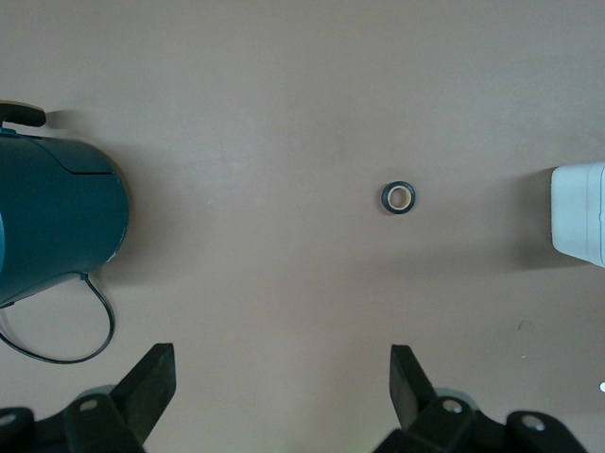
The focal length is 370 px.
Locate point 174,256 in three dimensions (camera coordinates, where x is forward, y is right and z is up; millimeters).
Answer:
(636, -228, -45)

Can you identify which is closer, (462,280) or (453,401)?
(453,401)

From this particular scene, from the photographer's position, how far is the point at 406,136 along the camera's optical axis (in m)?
0.590

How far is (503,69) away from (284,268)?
0.475 meters

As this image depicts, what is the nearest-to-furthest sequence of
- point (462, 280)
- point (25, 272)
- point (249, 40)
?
point (25, 272)
point (249, 40)
point (462, 280)

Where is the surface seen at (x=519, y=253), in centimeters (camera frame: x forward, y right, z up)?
(61.1, 35.9, -3.8)

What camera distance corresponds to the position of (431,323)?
63.5 cm

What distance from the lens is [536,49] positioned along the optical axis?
563 mm

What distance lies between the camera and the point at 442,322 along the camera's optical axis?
63.4 cm

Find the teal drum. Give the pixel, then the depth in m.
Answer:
(57, 222), 0.447 m

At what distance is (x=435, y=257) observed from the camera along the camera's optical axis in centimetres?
61.8

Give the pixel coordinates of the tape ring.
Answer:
[400,198]

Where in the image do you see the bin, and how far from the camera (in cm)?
[578, 212], 52.4 cm

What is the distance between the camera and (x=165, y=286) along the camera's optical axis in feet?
2.116

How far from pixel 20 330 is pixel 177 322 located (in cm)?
29.5

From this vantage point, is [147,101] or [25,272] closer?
[25,272]

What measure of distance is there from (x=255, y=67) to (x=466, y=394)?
26.37 inches

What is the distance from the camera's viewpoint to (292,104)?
0.590 m

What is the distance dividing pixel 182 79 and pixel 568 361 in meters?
0.814

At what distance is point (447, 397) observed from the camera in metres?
0.111
